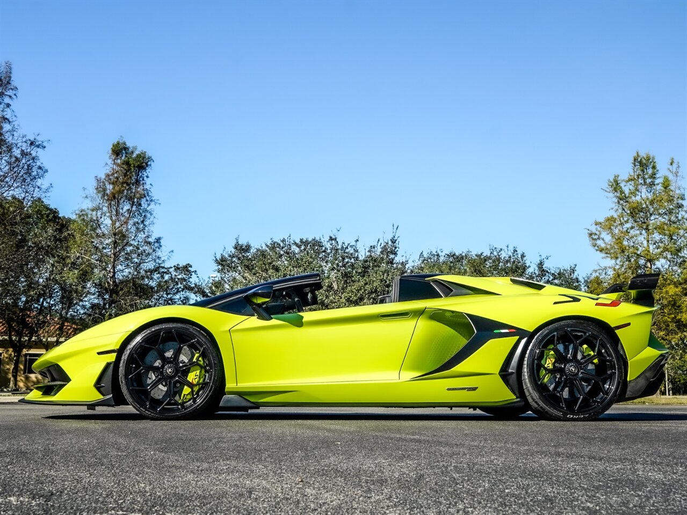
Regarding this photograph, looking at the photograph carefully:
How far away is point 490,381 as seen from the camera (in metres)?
5.45

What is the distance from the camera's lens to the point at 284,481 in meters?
2.63

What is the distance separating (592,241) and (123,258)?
22074 millimetres

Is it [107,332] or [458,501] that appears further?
[107,332]

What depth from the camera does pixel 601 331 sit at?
5531 mm

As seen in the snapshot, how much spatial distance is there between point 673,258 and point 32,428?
27.2 m

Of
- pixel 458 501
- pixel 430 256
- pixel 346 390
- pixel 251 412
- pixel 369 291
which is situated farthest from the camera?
pixel 430 256

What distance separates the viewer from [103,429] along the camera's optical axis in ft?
14.8

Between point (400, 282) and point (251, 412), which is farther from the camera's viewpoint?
point (251, 412)

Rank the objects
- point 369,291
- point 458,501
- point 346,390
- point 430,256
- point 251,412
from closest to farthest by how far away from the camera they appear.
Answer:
point 458,501
point 346,390
point 251,412
point 369,291
point 430,256

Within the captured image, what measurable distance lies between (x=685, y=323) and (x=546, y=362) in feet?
79.2

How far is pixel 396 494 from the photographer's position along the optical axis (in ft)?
7.89

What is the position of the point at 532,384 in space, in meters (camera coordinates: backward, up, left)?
(-5.35, -0.99, -1.47)

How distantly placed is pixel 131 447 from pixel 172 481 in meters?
1.08

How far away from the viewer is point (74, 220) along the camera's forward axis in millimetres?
36938

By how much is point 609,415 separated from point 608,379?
65.2 inches

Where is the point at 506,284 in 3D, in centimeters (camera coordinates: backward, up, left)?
(-599, -23, -142)

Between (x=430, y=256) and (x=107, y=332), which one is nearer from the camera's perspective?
(x=107, y=332)

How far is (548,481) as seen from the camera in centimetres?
265

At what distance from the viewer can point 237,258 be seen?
113 ft

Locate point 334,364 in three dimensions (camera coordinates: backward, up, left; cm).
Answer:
(-545, -85, 7)

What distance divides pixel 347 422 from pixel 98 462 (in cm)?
238

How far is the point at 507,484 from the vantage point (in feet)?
8.45
